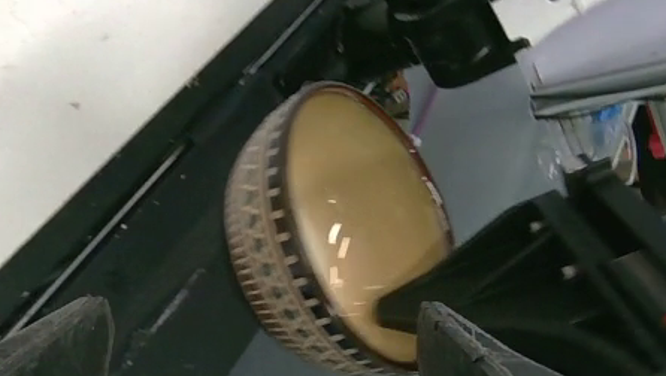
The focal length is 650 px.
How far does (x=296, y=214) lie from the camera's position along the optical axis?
0.20 metres

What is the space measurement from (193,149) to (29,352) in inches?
14.10

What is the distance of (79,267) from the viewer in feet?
1.24

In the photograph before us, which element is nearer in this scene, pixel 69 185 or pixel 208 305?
pixel 69 185

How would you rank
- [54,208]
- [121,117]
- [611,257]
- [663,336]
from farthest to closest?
[121,117] → [54,208] → [611,257] → [663,336]

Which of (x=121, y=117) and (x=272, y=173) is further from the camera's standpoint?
(x=121, y=117)

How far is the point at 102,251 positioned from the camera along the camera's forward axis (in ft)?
1.28

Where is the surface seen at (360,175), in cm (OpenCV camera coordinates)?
(1.0, -0.5, 26.1)

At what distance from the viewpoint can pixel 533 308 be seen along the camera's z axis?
228 mm

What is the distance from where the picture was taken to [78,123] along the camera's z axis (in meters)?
0.39

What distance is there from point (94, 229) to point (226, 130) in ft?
0.42

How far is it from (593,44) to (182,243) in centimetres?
59.6

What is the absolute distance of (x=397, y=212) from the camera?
0.28m

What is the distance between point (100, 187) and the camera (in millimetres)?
397

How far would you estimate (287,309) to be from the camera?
0.21 meters

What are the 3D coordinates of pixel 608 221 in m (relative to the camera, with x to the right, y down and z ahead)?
(0.096, 0.012, 0.234)

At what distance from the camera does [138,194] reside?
41.5 cm

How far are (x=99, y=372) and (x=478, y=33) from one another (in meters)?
0.39

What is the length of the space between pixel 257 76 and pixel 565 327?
1.142 ft

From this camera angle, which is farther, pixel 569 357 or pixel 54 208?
pixel 54 208

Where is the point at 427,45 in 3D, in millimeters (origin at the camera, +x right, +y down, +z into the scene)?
(67, -101, 479)

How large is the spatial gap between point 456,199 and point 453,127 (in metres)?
0.07

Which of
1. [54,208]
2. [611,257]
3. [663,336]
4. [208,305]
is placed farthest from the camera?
[208,305]
